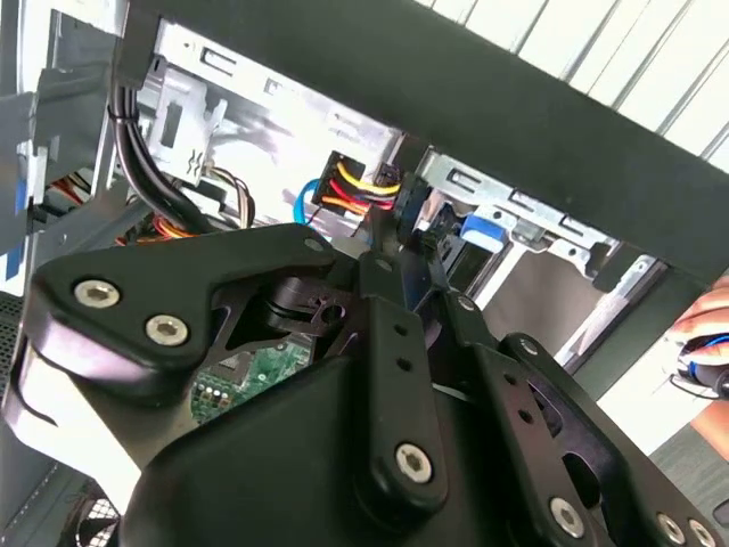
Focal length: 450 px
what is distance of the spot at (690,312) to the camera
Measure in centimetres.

Around 36.4 centimetres

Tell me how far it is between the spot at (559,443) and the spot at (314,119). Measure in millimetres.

Around 120 millimetres

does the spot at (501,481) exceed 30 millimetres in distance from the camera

Yep

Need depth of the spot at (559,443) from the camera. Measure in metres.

Around 0.102 metres

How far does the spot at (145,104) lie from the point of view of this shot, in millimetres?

Around 306 millimetres

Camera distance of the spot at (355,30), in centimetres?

Around 13.6 centimetres

